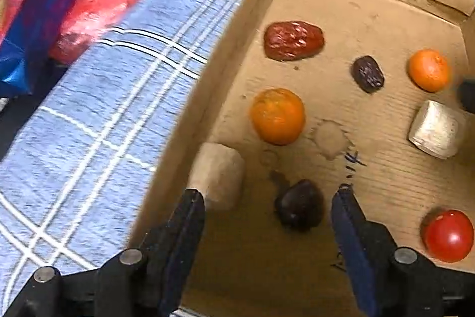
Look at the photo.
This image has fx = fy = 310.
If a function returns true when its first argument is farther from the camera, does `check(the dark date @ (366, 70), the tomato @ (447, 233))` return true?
Yes.
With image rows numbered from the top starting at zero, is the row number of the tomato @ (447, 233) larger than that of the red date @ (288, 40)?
Yes.
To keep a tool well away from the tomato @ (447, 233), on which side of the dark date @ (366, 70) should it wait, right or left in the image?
Left.
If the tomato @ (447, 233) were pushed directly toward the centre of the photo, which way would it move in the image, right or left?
Left.
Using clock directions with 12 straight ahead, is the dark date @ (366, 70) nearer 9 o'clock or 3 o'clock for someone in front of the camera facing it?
9 o'clock.
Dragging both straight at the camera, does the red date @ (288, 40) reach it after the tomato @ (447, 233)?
Yes.
